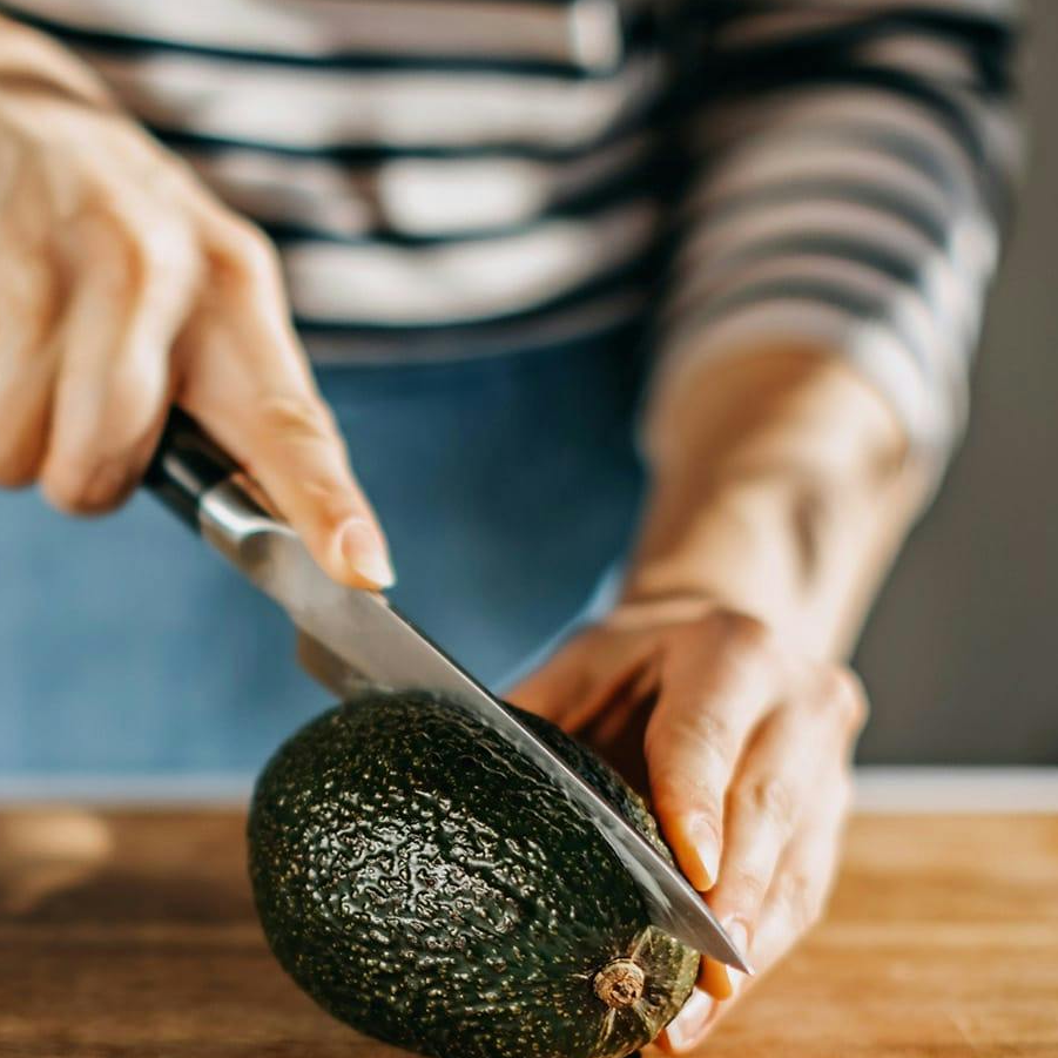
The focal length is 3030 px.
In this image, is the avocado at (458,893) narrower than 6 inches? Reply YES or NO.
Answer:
YES
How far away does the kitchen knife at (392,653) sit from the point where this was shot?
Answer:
27.0 inches
